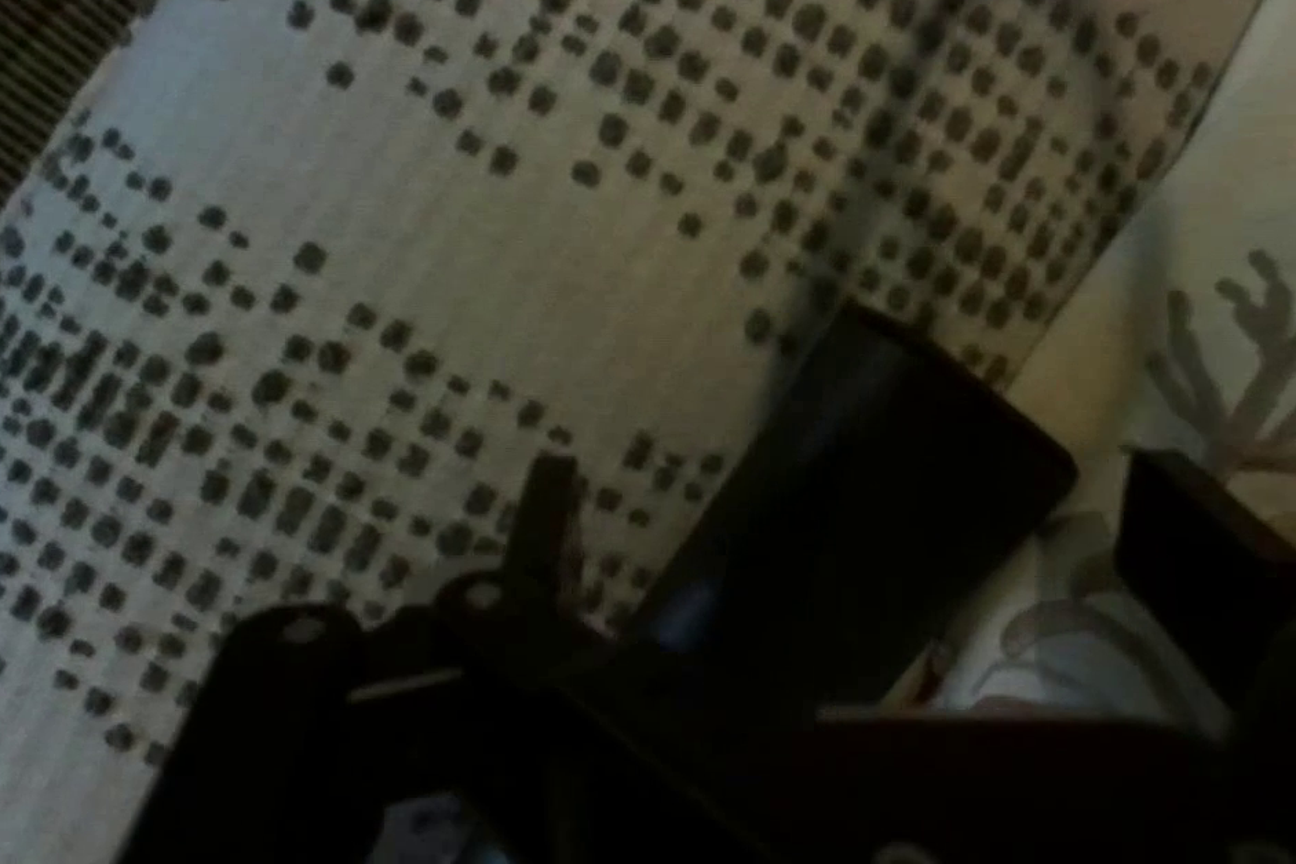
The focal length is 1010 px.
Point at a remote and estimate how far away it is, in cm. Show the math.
Location: (865, 492)
Edges: (736, 469), (943, 617)
Size in the image = √((943 − 736)² + (617 − 469)²) = 254 px
True size ≈ 4.4 cm
Depth = focal length × true size ÷ size in the image = 1010 × 4.4 ÷ 254 = 17.5 cm
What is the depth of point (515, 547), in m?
0.129
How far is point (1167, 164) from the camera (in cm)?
20.1
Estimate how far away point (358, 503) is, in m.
0.176
